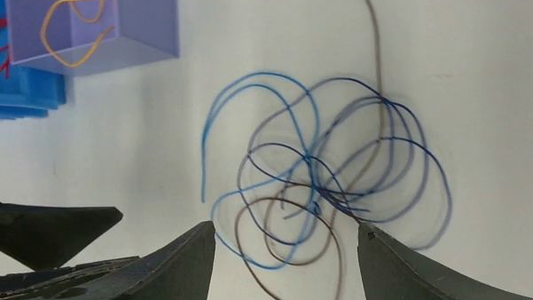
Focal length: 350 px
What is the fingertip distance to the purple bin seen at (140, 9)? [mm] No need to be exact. roughly 281 millimetres
